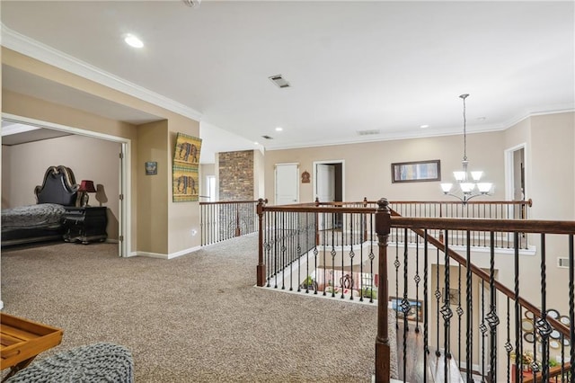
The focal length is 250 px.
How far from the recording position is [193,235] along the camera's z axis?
15.7ft

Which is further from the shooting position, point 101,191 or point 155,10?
point 101,191

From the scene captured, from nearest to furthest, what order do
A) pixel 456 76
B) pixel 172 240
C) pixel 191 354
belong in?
1. pixel 191 354
2. pixel 456 76
3. pixel 172 240

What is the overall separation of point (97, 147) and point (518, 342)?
24.3ft

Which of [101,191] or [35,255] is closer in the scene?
[35,255]

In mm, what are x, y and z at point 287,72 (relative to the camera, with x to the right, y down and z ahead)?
(6, -1512, 3191)

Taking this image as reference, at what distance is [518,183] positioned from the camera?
244 inches

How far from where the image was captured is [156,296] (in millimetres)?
2723

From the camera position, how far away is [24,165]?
6590mm

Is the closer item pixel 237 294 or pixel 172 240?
pixel 237 294

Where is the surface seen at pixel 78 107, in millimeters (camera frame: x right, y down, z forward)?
(-3005, -1209, 3615)

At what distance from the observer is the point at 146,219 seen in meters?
4.40

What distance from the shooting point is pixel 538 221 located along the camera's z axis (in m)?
1.26

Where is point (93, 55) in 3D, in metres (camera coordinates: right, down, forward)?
(-2.12, -1.49, 2.76)

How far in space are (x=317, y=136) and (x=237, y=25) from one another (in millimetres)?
4542

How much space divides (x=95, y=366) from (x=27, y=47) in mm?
3186

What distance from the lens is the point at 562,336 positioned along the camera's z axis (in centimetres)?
196

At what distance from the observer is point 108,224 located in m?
5.71

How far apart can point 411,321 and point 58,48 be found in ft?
26.8

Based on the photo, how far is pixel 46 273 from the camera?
135 inches

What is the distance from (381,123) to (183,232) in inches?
182

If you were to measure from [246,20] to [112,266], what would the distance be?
3.82 meters

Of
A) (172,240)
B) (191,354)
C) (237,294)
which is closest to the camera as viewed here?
(191,354)
